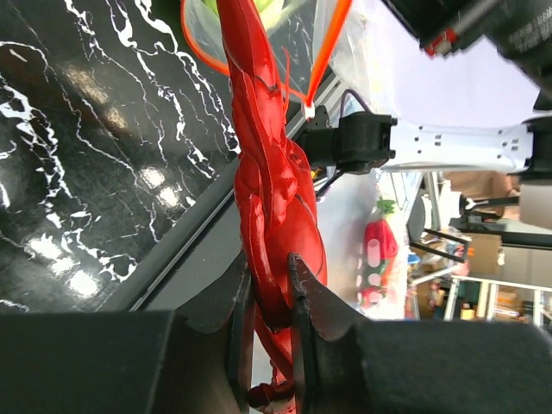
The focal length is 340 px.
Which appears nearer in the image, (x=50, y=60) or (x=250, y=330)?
(x=250, y=330)

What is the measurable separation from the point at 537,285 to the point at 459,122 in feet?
12.495

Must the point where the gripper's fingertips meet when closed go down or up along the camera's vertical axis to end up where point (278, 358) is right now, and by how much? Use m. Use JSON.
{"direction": "down", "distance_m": 0.037}

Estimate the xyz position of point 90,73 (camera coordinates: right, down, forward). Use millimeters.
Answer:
(-167, -122, 299)

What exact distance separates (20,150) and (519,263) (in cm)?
469.5

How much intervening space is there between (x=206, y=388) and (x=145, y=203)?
320 mm

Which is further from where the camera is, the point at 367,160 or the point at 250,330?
the point at 367,160

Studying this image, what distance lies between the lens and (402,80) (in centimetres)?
71.9

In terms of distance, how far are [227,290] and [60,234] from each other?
0.845ft

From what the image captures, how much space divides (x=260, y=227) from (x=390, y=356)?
104mm

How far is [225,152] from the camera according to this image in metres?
0.438

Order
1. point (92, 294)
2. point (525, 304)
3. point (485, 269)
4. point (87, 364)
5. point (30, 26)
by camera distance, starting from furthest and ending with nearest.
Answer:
point (485, 269)
point (525, 304)
point (92, 294)
point (30, 26)
point (87, 364)

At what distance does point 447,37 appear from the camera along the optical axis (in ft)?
0.698

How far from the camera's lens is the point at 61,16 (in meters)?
0.279

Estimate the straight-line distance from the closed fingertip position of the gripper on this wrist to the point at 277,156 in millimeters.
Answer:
43

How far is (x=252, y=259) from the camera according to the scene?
0.125 meters

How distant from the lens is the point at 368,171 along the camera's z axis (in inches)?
19.83

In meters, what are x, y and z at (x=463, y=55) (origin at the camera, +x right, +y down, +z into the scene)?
(0.345, -0.286, 0.615)

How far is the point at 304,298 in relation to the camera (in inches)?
3.50

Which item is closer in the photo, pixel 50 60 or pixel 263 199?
pixel 263 199

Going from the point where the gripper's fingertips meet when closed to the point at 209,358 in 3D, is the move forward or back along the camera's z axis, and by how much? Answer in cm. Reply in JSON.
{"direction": "back", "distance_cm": 9.7}

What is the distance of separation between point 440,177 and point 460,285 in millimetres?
3016

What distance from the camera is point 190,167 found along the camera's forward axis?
39.2 centimetres

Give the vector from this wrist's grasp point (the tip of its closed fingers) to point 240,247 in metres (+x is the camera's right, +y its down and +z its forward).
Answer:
(-0.049, 0.032, 0.312)

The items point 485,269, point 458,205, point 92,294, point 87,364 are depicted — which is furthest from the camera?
point 485,269

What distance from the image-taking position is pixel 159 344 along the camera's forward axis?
3.4 cm

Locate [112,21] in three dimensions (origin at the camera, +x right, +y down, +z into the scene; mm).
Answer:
(-155, -177, 312)
